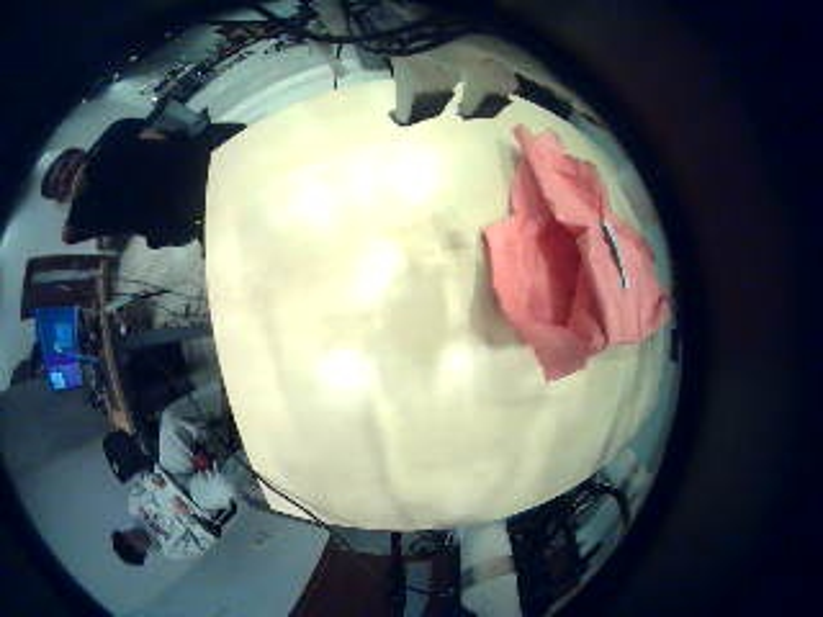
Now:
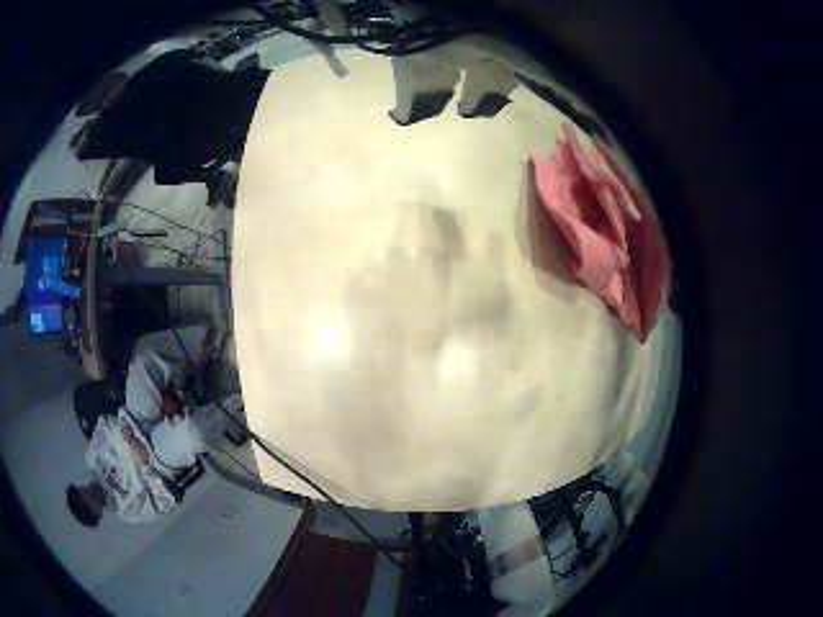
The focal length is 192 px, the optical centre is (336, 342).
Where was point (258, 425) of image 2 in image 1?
[259, 465]
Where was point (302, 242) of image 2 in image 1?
[259, 350]
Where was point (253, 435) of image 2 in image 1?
[257, 474]
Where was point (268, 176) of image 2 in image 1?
[226, 291]
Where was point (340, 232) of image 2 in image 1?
[282, 342]
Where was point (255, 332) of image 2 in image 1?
[245, 411]
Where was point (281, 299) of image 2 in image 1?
[255, 390]
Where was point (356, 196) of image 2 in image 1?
[287, 311]
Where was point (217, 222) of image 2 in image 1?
hidden
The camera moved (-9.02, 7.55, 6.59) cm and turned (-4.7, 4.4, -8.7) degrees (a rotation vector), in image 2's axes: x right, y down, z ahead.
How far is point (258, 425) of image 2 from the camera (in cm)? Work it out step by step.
In image 1: (259, 465)
Lens distortion: too large to triangulate
Depth by eye ~ 24.3 cm
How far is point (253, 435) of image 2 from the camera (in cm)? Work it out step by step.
In image 1: (257, 474)
Lens distortion: too large to triangulate
Depth by eye ~ 25.0 cm
